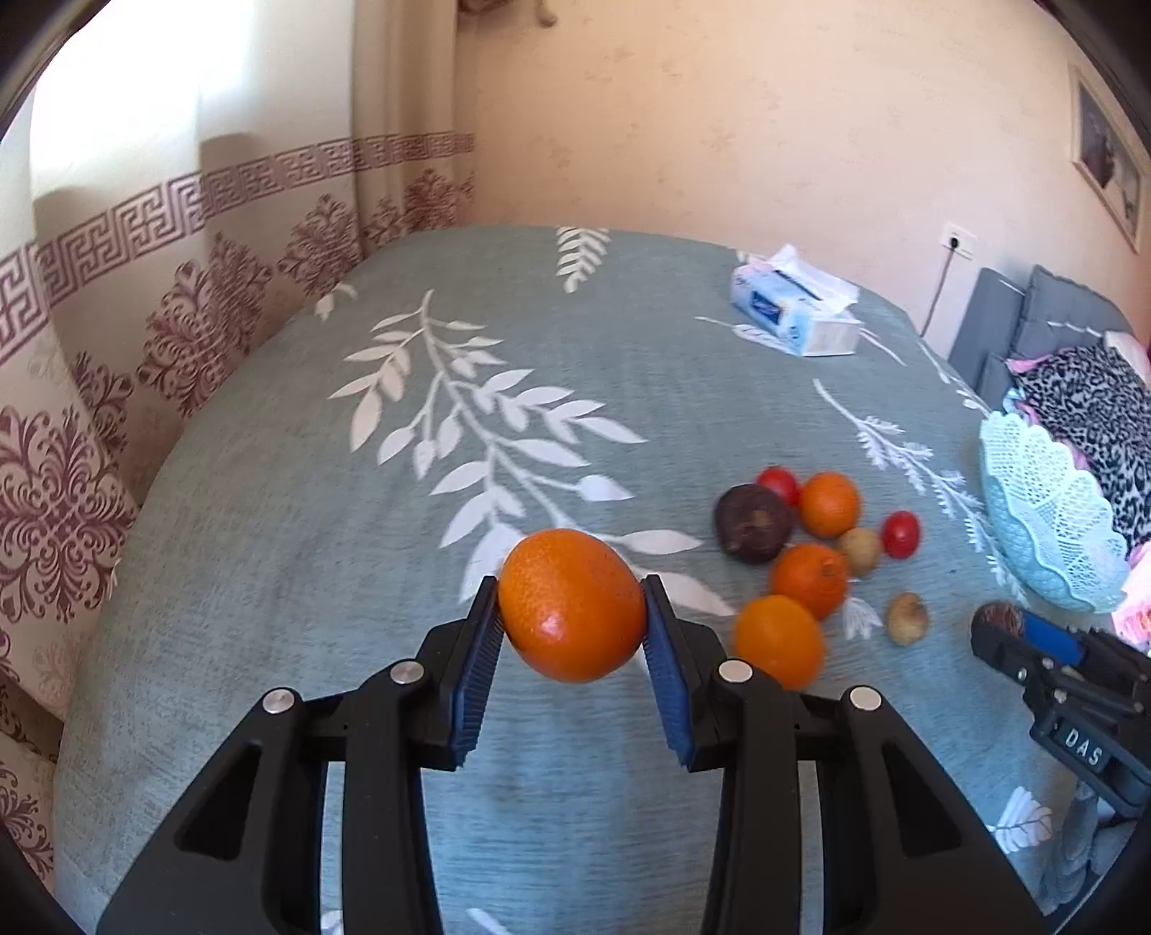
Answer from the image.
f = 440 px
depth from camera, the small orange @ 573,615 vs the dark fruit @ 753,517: closer
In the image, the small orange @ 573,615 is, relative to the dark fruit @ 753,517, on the left.
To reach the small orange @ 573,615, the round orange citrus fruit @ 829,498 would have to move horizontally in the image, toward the left.
